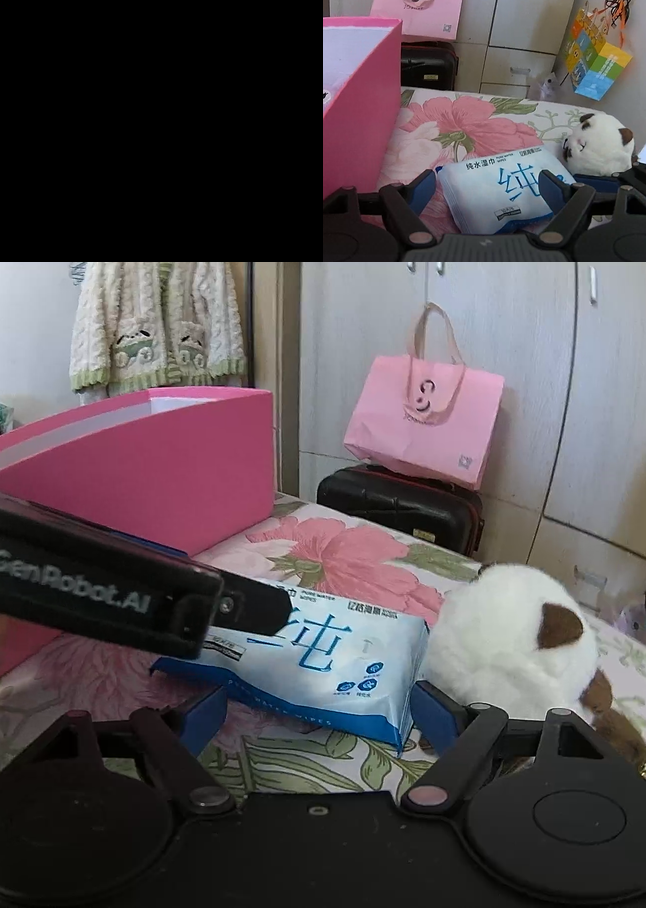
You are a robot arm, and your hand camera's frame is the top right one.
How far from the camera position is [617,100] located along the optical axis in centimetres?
59.1

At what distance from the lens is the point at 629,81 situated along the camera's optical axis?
1.756 feet

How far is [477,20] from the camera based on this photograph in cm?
82.1

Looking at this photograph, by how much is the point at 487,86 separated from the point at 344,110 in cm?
97.5

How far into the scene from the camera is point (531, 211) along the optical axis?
0.167 meters

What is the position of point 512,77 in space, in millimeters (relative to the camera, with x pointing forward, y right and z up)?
(1037, 133, 254)

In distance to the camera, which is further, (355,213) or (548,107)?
(548,107)

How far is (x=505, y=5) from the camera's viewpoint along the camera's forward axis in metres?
0.793

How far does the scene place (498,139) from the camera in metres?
0.250

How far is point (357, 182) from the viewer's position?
0.407ft

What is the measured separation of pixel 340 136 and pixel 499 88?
100.5 centimetres

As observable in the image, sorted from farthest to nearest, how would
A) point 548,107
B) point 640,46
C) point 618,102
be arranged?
point 618,102 > point 640,46 > point 548,107

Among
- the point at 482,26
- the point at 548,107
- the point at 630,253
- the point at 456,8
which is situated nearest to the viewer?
the point at 630,253

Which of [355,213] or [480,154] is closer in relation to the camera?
[355,213]

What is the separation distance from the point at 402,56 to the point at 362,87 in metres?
0.620

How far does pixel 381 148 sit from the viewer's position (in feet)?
0.608

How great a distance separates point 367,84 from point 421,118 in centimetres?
12.3

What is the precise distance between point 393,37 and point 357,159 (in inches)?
4.38

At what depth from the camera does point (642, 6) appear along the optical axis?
0.450 m

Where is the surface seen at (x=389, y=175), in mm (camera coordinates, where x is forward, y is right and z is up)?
(186, -86, -41)

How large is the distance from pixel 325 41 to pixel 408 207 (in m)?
0.228

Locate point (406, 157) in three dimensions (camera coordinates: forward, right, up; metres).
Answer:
(0.206, -0.075, -0.026)
